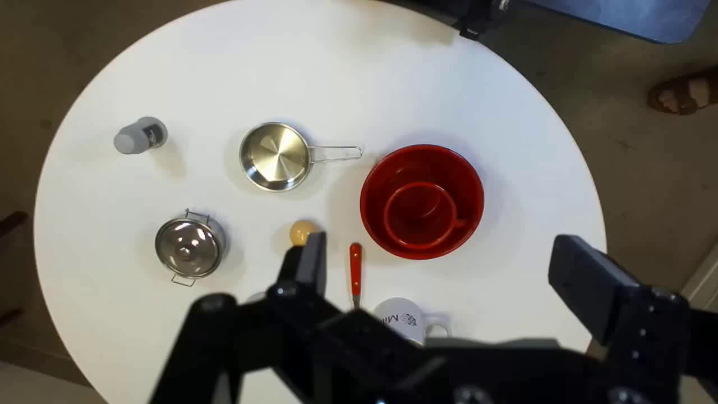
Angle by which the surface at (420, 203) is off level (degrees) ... 1 degree
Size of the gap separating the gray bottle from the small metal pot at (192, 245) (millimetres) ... 95 mm
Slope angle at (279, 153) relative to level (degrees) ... 1 degree
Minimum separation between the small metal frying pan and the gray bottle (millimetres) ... 105 mm
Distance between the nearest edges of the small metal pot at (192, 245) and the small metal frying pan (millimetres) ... 87 mm
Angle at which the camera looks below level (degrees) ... 69 degrees
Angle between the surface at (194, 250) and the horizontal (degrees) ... 2 degrees
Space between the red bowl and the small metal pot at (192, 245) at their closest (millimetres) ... 211 mm
